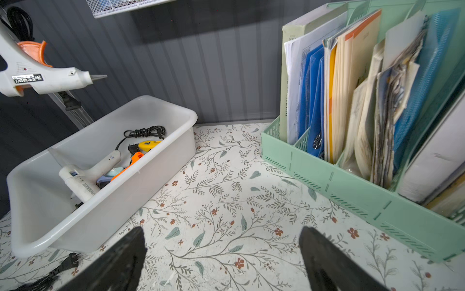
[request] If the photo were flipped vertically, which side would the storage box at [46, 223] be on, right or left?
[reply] left
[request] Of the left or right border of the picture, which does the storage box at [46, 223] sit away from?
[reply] right
